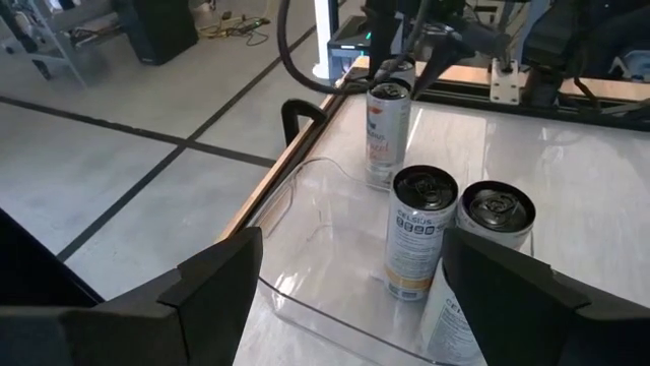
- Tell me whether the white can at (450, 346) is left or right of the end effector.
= right
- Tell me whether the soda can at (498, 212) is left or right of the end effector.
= right
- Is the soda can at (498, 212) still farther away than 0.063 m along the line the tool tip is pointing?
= yes
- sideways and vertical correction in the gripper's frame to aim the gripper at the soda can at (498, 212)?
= right 0.122 m, down 0.051 m
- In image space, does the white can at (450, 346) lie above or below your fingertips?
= below
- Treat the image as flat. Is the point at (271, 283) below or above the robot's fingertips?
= below
